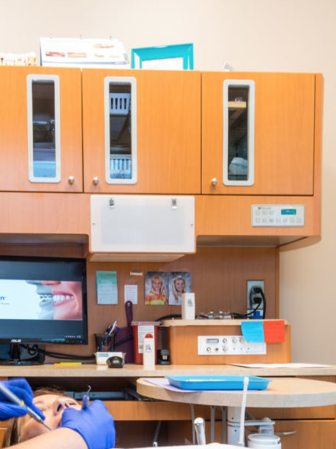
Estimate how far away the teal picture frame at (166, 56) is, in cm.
269.3
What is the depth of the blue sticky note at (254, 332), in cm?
252.3
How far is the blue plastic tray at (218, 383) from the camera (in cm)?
177.2
